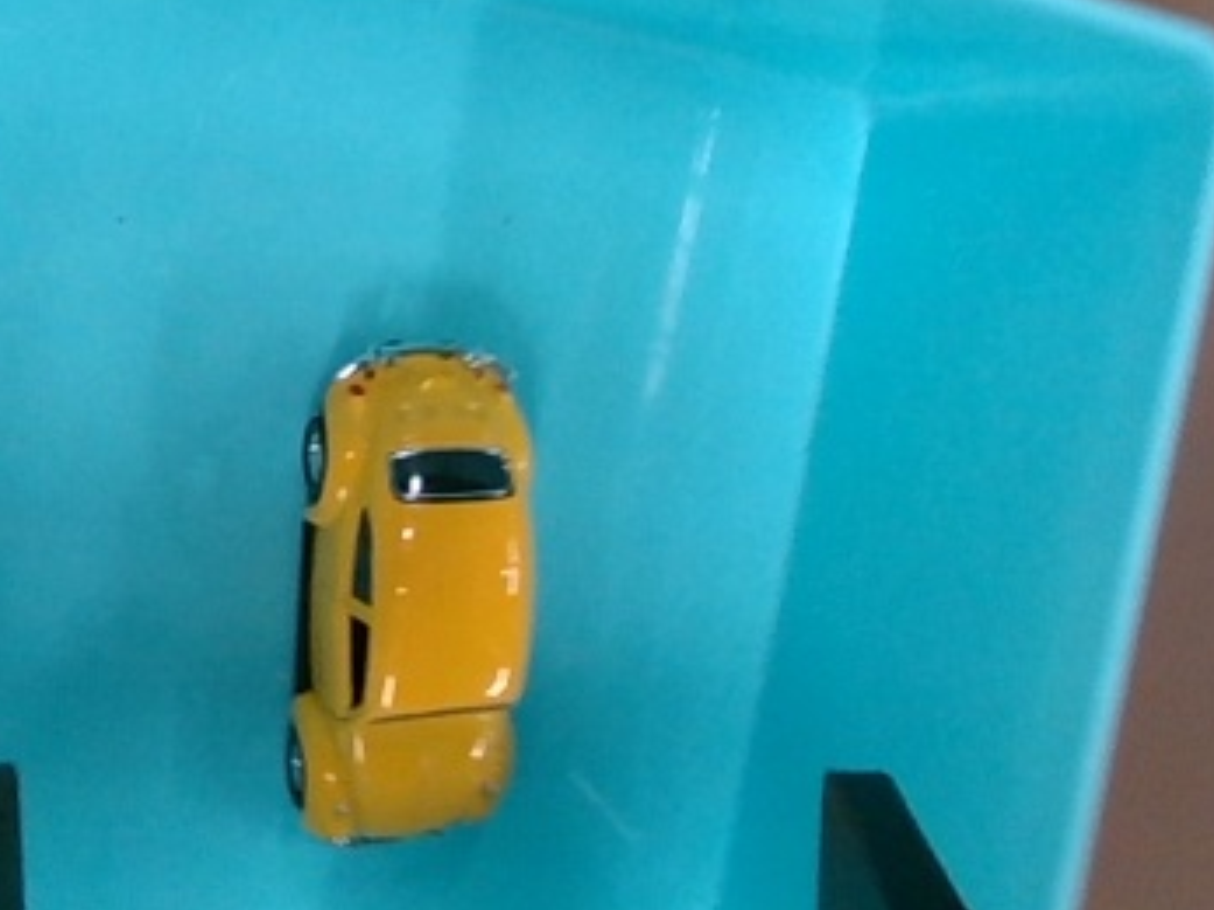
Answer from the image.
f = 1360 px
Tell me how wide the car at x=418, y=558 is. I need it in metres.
Approximately 0.045m.
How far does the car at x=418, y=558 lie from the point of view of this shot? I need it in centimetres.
The car at x=418, y=558 sits about 24.4cm away.
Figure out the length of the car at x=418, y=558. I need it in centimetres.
I'd say 9.3cm.
